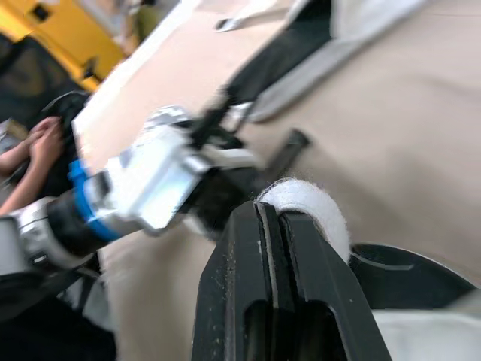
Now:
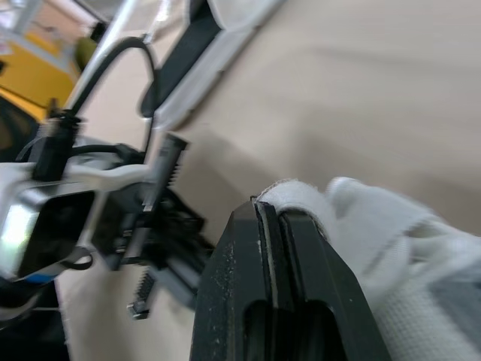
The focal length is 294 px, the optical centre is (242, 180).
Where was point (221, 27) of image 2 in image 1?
[333, 36]
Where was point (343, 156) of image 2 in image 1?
[451, 191]
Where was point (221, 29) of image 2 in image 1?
[332, 38]
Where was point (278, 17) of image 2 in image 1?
[392, 38]
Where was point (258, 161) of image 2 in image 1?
[352, 173]
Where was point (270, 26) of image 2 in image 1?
[381, 45]
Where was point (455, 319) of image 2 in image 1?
out of view
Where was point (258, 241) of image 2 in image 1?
on the gripper
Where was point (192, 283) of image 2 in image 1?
hidden
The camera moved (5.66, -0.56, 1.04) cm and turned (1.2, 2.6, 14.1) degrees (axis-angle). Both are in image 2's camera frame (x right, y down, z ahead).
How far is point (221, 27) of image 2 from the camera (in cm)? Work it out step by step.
Same point in image 1: (333, 36)
Lens distortion: small
Corrected for the turn = (333, 36) rotated by (-1.2, -2.6, -14.1) degrees = (282, 29)
Parallax in x = 282 − 221 = 61 px
Pixels from centre = 282 − 242 = 40 px
Depth = (focal length × move right − pixels from centre × move ahead) ÷ parallax = (294 × 5.66 − 40 × 1.04) ÷ 61 = (1664.04 − 41.6) ÷ 61 = 1622.44 ÷ 61 = 26.6 cm
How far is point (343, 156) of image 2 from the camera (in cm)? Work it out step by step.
Same point in image 1: (451, 191)
Lens distortion: small
Corrected for the turn = (451, 191) rotated by (-1.2, -2.6, -14.1) degrees = (429, 149)
Parallax in x = 429 − 343 = 86 px
Pixels from centre = 429 − 242 = 187 px
Depth = (focal length × move right − pixels from centre × move ahead) ÷ parallax = (294 × 5.66 − 187 × 1.04) ÷ 86 = (1664.04 − 194.48) ÷ 86 = 1469.56 ÷ 86 = 17.1 cm
